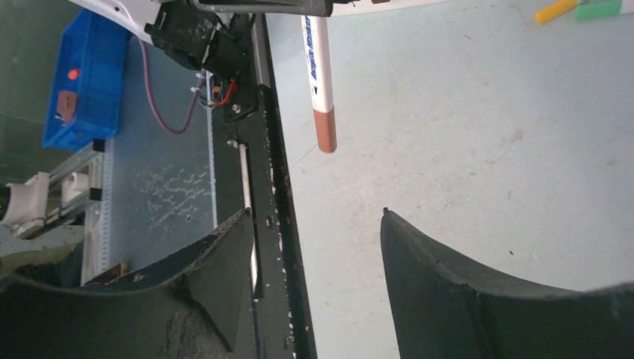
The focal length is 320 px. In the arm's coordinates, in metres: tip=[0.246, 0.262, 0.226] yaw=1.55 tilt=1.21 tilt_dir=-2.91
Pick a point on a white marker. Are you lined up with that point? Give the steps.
White marker: at (313, 24)
Spot straight below the gripper: (432, 240)
Error right in the image ≈ 0.007 m (as if seen from straight overhead; perspective puts the point's pixel left of the landing spot)
Error up in the image ≈ 0.091 m
Image right, in the arm's axes = (cos(yaw), sin(yaw)) = (cos(1.55), sin(1.55)) = (0.021, 1.000)
Image up, in the arm's axes = (-sin(yaw), cos(yaw)) = (-1.000, 0.021)
Move = error right × image right + error up × image up = 0.007 × (0.021, 1.000) + 0.091 × (-1.000, 0.021) = (-0.091, 0.009) m
Goal = tip + move = (0.246, 0.262) + (-0.091, 0.009) = (0.155, 0.271) m
Length of the move = √((-0.091)² + 0.009²) = 0.091 m
Lined up (within 0.02 m)? 0.091 ≥ 0.02, so no
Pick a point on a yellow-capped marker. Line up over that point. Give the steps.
Yellow-capped marker: at (549, 14)
Spot straight below the gripper: (432, 240)
Error right in the image ≈ 0.128 m
Error up in the image ≈ 0.204 m
Image right, in the arm's axes = (cos(yaw), sin(yaw)) = (cos(1.55), sin(1.55)) = (0.021, 1.000)
Image up, in the arm's axes = (-sin(yaw), cos(yaw)) = (-1.000, 0.021)
Move = error right × image right + error up × image up = 0.128 × (0.021, 1.000) + 0.204 × (-1.000, 0.021) = (-0.201, 0.132) m
Goal = tip + move = (0.246, 0.262) + (-0.201, 0.132) = (0.045, 0.394) m
Length of the move = √((-0.201)² + 0.132²) = 0.240 m
Lined up before the move (within 0.02 m)? 0.240 ≥ 0.02, so no
